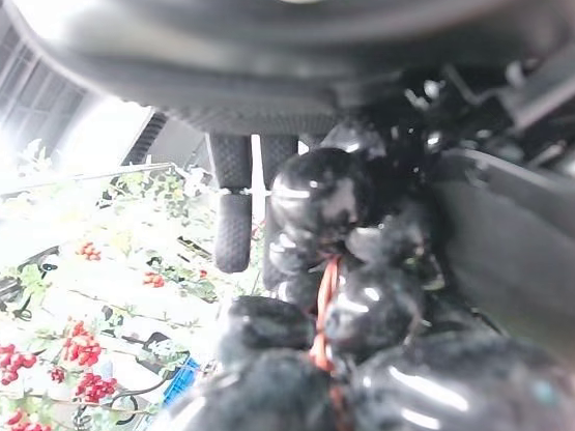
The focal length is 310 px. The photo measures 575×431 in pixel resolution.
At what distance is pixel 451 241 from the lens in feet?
0.231

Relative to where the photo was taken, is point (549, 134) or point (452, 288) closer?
point (549, 134)

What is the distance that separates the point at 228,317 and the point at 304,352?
26mm

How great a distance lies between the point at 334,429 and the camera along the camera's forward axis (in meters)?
0.061

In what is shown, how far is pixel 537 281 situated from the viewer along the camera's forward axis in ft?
0.190

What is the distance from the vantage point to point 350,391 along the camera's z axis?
0.065 m

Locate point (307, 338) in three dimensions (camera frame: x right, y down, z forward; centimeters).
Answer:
(0.6, 3.7, 9.2)

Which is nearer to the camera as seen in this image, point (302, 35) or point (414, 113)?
point (302, 35)

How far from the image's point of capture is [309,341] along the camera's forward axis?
0.303ft

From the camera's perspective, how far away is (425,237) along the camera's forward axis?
7.2cm

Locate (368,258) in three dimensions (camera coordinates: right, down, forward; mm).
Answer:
(21, 11, 79)

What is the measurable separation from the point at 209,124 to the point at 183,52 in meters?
0.028

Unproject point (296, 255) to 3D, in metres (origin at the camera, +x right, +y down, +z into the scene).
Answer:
(0.003, 0.013, 0.102)

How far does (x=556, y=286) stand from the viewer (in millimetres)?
56

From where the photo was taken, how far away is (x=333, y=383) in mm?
68

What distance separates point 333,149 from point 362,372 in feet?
0.174

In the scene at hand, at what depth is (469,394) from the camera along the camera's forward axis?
5.1cm

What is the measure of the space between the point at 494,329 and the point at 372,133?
0.055 m

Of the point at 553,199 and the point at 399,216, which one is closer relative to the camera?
the point at 553,199

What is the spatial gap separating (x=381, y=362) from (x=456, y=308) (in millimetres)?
30

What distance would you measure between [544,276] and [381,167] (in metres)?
0.039
